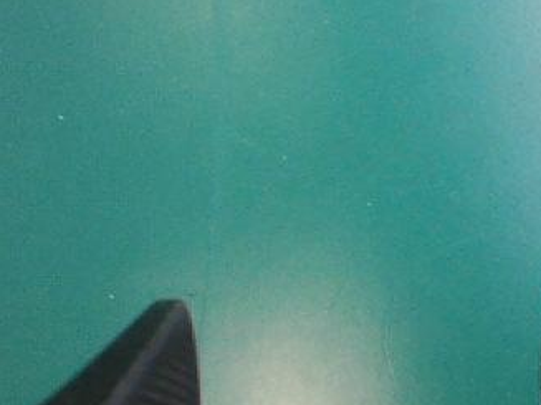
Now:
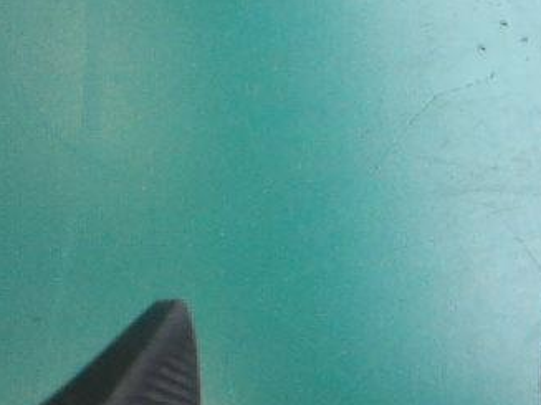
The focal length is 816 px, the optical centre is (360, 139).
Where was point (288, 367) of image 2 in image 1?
[451, 344]
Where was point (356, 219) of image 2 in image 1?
[514, 182]
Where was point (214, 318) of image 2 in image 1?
[368, 291]
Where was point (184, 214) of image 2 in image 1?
[328, 181]
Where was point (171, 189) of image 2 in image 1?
[312, 154]
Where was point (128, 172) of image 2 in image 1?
[266, 138]
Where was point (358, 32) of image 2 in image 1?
out of view
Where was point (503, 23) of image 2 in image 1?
out of view
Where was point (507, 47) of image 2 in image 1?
out of view
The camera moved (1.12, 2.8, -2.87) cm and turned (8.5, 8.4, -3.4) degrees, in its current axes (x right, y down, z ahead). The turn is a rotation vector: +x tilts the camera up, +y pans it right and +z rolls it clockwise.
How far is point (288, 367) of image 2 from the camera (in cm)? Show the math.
Match in image 1: (451, 344)
Lens distortion: small
Without the rotation = (451, 344) rotated by (-8.5, -8.4, 3.4) degrees = (316, 479)
Shift in y = 479 - 367 = 112 px
Pixels from centre = 479 - 139 = 340 px
Depth = (focal length · move down - pixels from centre · move ahead) / shift = (816 · 2.8 - 340 · (-2.87)) / 112 = (2284.8 - (-975.8)) / 112 = 3260.6 / 112 = 29.1 cm
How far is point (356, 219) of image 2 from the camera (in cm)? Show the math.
Match in image 1: (514, 182)
Lens distortion: small
Without the rotation = (514, 182) rotated by (-8.5, -8.4, 3.4) degrees = (388, 309)
Shift in y = 309 - 219 = 90 px
Pixels from centre = 309 - 139 = 170 px
Depth = (focal length · move down - pixels from centre · move ahead) / shift = (816 · 2.8 - 170 · (-2.87)) / 90 = (2284.8 - (-487.9)) / 90 = 2772.7 / 90 = 30.8 cm
